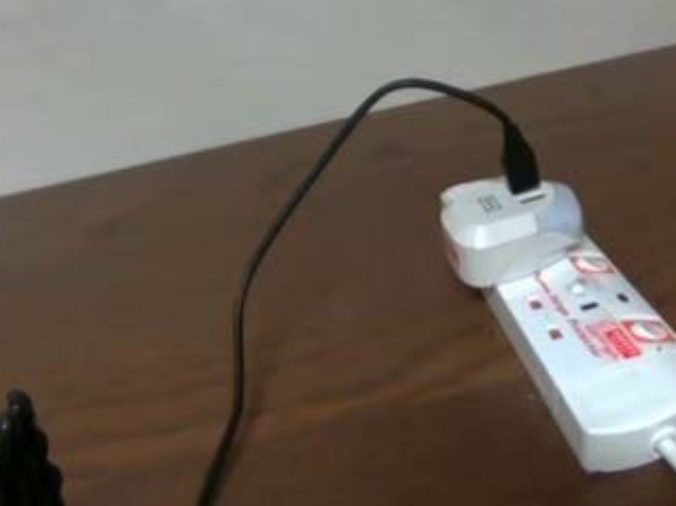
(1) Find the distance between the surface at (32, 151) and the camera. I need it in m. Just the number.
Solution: 0.600
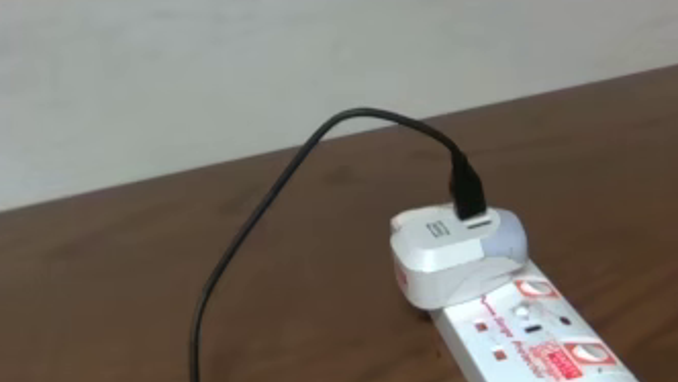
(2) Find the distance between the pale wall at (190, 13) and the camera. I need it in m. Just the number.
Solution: 0.564
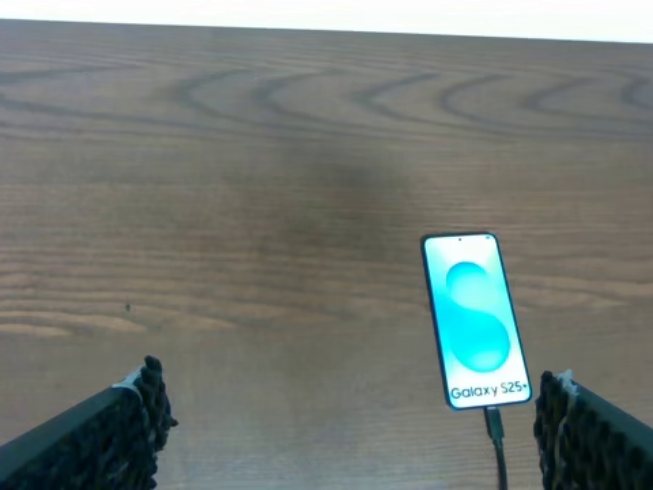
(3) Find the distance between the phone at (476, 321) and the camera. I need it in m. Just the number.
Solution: 0.388
